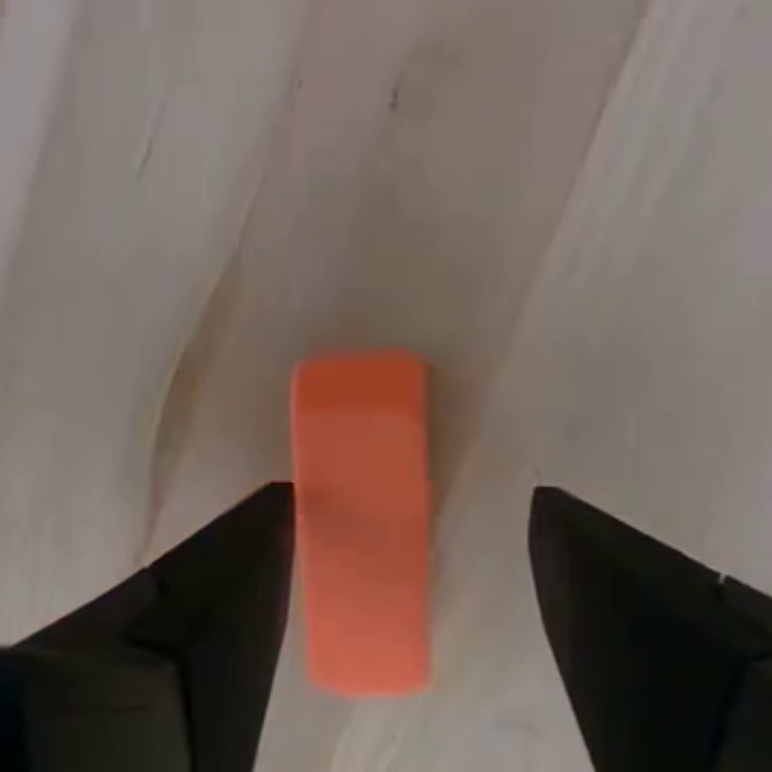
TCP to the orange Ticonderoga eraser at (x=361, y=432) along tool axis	5 millimeters
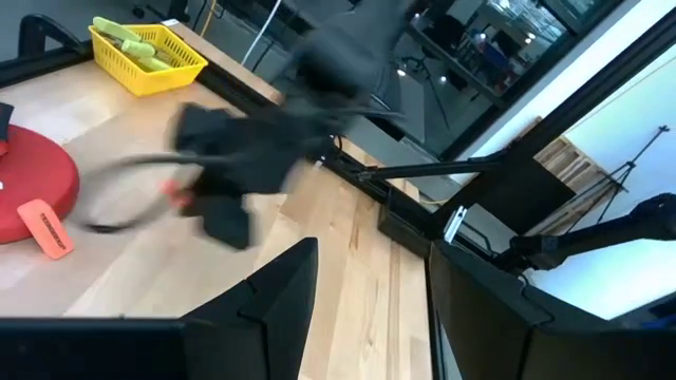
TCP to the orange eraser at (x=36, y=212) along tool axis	198 millimeters
